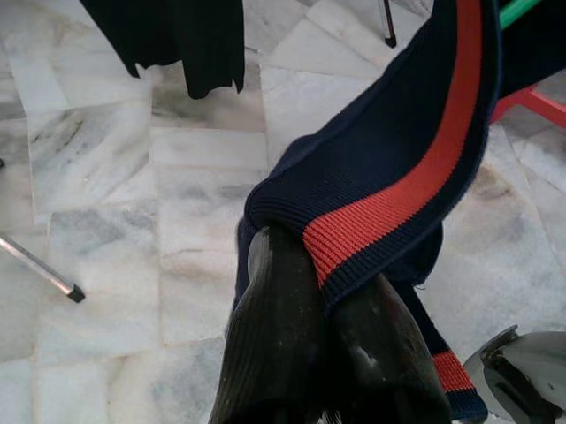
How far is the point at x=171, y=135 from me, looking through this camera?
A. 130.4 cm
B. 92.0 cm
B
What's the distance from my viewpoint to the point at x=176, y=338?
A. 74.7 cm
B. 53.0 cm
A
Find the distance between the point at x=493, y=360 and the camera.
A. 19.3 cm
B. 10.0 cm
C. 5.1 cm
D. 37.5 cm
D
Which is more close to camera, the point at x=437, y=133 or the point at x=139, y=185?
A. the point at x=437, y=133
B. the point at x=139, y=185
A
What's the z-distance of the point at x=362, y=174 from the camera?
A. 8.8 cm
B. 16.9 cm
A
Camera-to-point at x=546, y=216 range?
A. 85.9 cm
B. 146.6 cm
A
